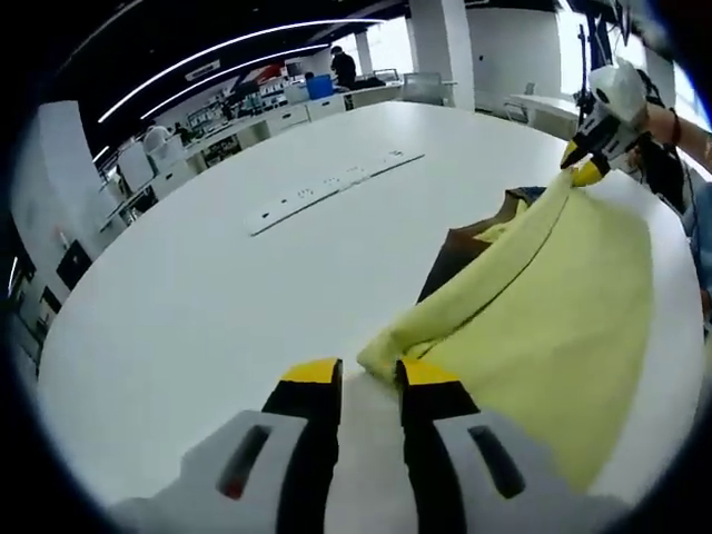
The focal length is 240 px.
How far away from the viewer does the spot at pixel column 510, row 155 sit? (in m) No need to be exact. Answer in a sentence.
The spot at pixel column 510, row 155 has a depth from the camera of 0.33 m.
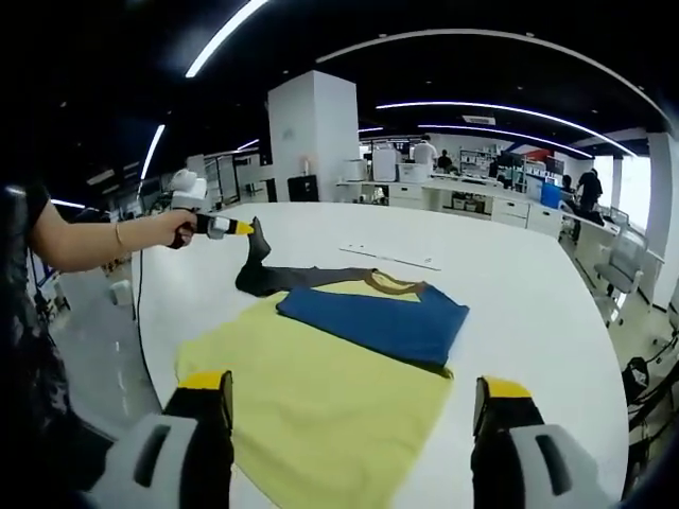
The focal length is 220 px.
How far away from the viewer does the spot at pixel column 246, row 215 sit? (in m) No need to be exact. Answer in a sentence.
The spot at pixel column 246, row 215 has a depth from the camera of 1.28 m.
